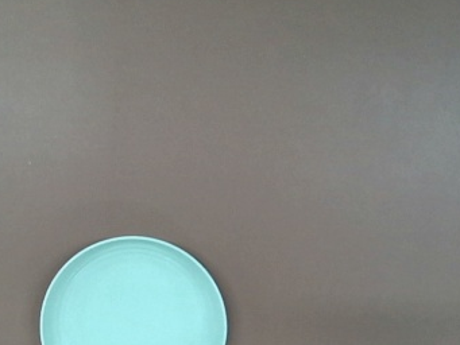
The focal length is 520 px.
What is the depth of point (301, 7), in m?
0.537
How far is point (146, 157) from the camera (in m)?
0.558
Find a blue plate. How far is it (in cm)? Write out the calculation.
Location: (134, 325)
Opposite edges: (41, 326), (225, 326)
Size in the image = 225 - 41 = 184 px
Actual size ~ 19.8 cm
Distance = focal length * actual size / size in the image = 520 * 19.8 / 184 = 56.0 cm
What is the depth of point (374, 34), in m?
0.538
